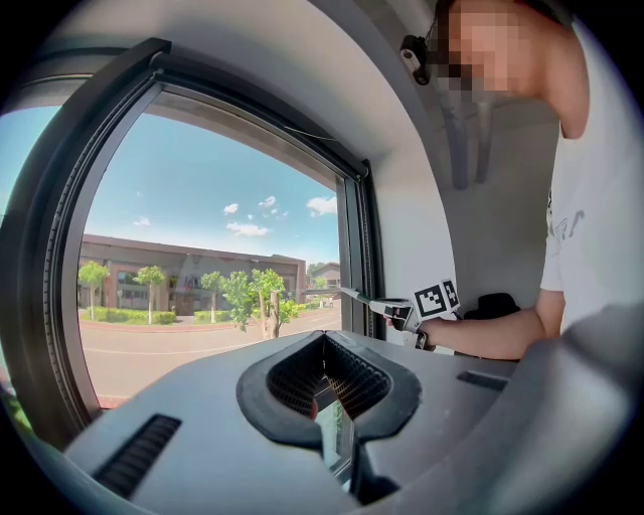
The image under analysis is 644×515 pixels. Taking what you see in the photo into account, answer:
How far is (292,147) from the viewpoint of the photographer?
0.48 m

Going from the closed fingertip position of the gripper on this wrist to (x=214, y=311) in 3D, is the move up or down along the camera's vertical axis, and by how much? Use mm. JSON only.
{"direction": "down", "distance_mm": 79}

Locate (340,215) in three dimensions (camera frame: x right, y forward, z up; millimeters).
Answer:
(73, 674, 184)

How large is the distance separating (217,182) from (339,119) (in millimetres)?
487

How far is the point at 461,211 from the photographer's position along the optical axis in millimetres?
1107

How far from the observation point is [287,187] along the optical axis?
0.48 m

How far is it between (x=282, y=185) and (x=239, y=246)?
0.809ft

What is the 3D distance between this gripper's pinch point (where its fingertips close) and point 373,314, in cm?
50.9

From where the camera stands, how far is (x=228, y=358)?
2.45 inches

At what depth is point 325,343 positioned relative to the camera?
9.8 cm

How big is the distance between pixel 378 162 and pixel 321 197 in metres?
0.35

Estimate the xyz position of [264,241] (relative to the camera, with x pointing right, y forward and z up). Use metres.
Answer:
(-0.172, 0.416, 0.041)

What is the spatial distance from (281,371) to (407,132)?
80.8 centimetres

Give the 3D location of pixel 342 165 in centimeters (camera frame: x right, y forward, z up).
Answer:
(7.2, 55.1, 36.2)

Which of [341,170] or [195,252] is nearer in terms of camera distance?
[195,252]

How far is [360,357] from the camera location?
0.228ft

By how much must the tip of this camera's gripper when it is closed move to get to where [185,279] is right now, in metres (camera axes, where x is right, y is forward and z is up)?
(-0.316, 0.157, 0.003)

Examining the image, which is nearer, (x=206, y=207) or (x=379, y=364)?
(x=379, y=364)

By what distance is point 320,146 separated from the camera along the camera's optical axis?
0.46 metres

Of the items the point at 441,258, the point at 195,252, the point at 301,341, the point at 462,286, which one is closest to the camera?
the point at 301,341

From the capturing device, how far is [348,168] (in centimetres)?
57.7

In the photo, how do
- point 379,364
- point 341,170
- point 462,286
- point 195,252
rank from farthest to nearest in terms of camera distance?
1. point 462,286
2. point 341,170
3. point 195,252
4. point 379,364

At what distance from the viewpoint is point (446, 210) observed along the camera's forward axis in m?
1.21

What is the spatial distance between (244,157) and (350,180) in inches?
18.46

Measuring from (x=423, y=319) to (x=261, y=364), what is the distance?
30.0cm

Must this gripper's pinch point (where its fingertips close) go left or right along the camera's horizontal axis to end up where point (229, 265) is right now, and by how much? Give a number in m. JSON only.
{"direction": "left", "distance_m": 0.243}

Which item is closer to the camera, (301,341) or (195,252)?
(301,341)
